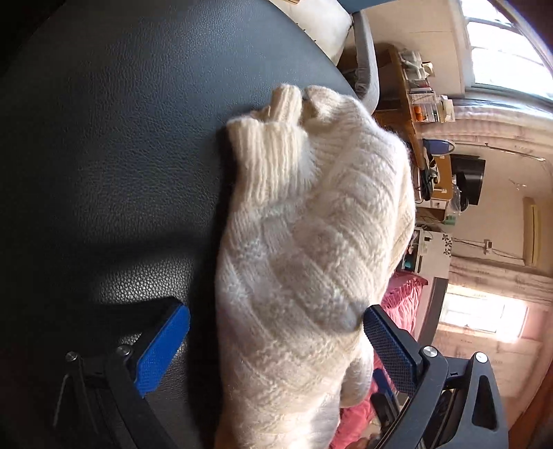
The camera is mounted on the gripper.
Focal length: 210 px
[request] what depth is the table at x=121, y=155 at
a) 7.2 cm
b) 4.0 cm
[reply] a
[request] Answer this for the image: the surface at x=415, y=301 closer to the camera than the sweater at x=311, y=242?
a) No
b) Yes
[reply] a
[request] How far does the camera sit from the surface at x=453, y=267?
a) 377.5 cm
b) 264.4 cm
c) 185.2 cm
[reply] c
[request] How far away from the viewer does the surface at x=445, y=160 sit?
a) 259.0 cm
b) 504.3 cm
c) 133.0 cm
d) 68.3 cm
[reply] c
